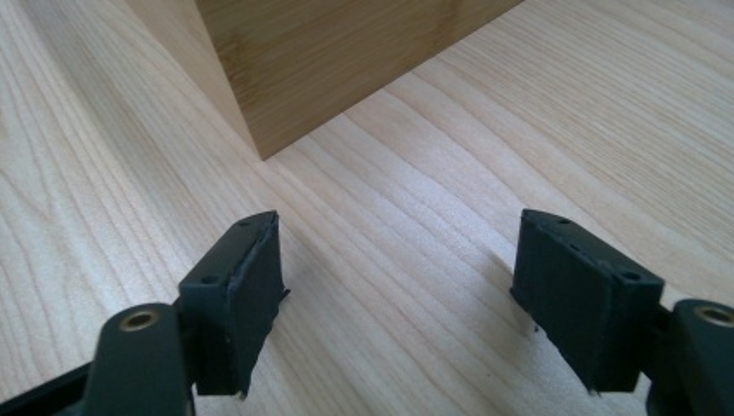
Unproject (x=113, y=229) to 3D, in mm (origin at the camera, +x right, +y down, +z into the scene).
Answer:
(-76, 7, 113)

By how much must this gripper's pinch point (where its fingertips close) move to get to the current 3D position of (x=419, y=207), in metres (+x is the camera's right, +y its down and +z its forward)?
(0.008, -0.007, 0.004)

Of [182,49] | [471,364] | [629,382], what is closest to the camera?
[629,382]

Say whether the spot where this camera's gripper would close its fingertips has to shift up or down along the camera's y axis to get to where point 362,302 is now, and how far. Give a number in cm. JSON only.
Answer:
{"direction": "down", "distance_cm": 1.9}

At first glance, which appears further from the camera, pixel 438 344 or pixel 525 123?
pixel 525 123

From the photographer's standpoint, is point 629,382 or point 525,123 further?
point 525,123

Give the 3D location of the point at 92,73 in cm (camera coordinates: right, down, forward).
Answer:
(-10.6, -5.2, 14.4)

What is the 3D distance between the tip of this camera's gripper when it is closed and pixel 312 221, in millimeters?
25

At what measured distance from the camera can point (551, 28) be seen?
15.5 centimetres

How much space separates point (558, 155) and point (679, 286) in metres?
0.050

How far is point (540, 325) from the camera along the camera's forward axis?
78 mm

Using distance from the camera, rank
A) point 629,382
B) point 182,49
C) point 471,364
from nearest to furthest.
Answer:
point 629,382
point 471,364
point 182,49

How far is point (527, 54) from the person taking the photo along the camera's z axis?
0.485ft

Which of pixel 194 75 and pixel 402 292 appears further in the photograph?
pixel 194 75

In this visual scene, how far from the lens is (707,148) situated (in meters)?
0.126

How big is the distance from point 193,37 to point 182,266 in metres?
0.062

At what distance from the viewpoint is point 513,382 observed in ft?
0.304

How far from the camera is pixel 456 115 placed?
133 millimetres

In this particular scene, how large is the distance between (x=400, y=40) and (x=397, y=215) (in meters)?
0.061

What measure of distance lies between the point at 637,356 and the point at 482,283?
4.5 cm

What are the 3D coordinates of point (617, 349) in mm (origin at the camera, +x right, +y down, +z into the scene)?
(41, 23, 61)

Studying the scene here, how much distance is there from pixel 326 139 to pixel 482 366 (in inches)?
3.29

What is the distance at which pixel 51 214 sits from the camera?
0.116 metres

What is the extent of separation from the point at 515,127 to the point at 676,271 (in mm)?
64

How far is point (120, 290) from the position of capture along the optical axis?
0.104 meters

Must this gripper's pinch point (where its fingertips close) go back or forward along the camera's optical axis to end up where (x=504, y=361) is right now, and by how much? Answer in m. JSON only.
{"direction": "back", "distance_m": 0.017}

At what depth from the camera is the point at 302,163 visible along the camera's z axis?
0.406 ft
